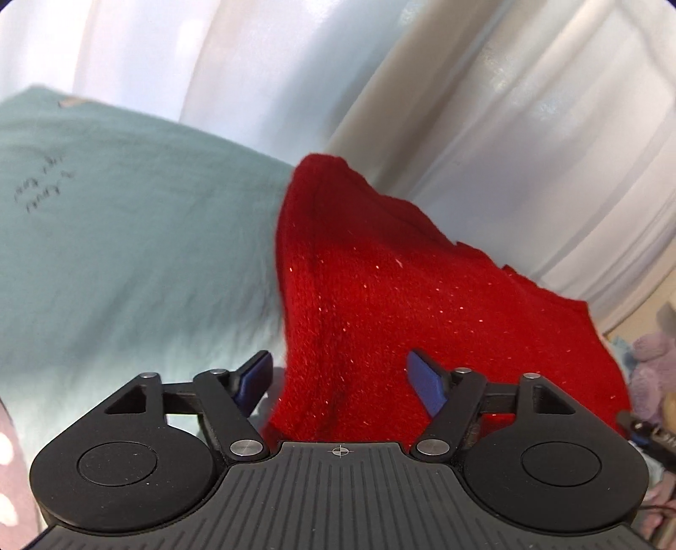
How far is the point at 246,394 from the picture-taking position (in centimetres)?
9.9

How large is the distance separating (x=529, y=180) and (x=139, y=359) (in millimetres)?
545

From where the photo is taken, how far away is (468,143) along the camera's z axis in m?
0.393

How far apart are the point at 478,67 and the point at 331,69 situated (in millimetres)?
192

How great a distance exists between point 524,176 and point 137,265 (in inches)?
20.39

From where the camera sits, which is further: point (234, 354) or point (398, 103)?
point (398, 103)

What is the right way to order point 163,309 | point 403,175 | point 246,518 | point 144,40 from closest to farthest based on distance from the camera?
point 246,518 → point 163,309 → point 144,40 → point 403,175

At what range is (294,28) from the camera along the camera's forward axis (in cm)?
27.0

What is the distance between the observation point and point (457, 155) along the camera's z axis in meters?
0.407

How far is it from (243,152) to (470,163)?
1.038 ft

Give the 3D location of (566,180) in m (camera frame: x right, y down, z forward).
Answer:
(0.394, -0.170, 0.422)

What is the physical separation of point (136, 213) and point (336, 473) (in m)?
0.221

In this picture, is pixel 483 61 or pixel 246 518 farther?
pixel 483 61

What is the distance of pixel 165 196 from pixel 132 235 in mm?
55

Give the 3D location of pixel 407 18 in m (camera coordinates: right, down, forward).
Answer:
(0.077, -0.292, 0.260)

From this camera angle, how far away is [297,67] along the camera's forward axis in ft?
1.002

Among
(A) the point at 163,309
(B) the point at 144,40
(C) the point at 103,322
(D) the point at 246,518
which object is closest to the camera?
(D) the point at 246,518

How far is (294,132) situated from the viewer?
0.366 m

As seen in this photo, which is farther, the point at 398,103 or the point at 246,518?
the point at 398,103

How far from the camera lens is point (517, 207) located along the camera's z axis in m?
0.468

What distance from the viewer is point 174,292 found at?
0.169 m

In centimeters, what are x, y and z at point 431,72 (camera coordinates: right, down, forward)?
(10.9, -24.3, 30.3)

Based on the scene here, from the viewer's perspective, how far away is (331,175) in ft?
0.846
